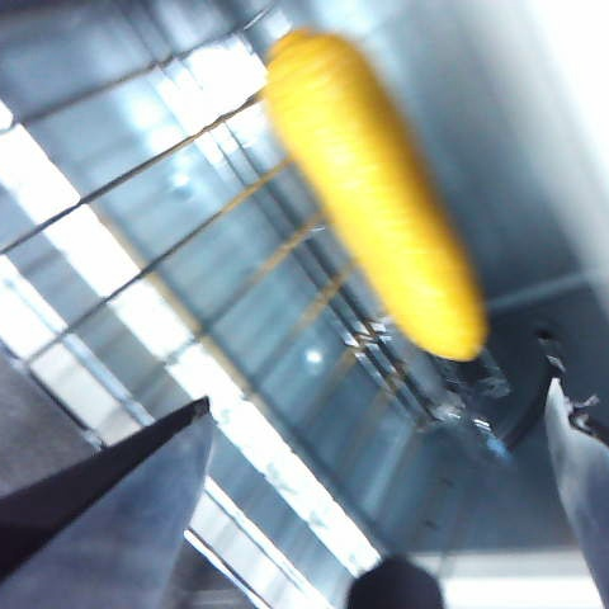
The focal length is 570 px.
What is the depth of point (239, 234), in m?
0.277
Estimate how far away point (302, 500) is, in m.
0.085
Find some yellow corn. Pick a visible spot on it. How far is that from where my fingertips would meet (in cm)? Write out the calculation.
Where the fingertips would meet: pixel (385, 412), depth ≈ 13.4 cm
Yellow corn: pixel (338, 121), depth ≈ 19.3 cm
Forward = object depth − fingertip depth = 19.3 − 13.4 = 5.9 cm
Right of the fingertips ≈ -1.6 cm
Down from the fingertips ≈ -8.7 cm
Distance = √(forward² + right² + down²) = √(5.9² + (-1.6)² + (-8.7)²) = 10.6 cm
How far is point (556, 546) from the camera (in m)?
0.056
